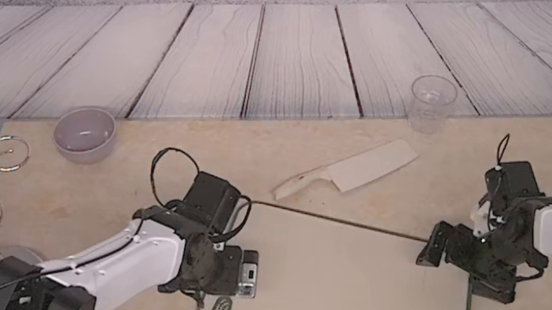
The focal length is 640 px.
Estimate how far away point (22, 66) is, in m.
1.18
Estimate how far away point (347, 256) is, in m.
1.03
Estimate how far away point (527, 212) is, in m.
0.74
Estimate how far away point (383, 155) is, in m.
1.18
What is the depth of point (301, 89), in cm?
122.1
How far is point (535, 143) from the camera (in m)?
1.22
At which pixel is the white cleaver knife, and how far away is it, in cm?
(346, 175), 115.1 cm
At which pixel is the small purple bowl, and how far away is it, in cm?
(83, 134), 117.9 cm
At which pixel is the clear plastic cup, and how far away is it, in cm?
(432, 94), 122.1 cm
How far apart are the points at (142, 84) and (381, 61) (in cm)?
45.1
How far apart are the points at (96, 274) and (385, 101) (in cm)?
82.0
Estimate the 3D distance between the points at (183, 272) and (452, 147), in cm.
68.5
